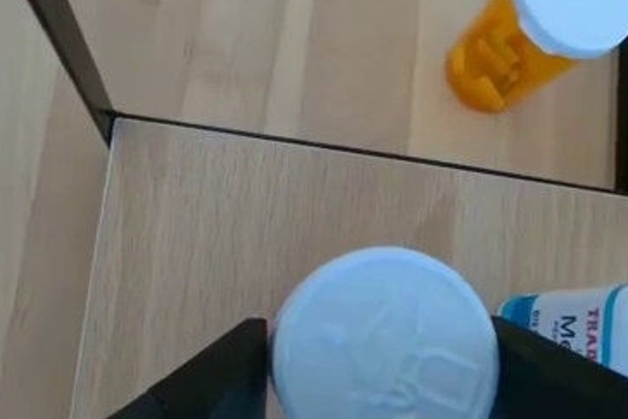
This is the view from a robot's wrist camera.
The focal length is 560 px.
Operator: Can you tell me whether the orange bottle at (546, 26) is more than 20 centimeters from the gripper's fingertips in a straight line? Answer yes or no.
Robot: no
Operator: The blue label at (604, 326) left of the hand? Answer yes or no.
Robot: no
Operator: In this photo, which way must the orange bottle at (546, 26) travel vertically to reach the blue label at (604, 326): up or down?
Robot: down
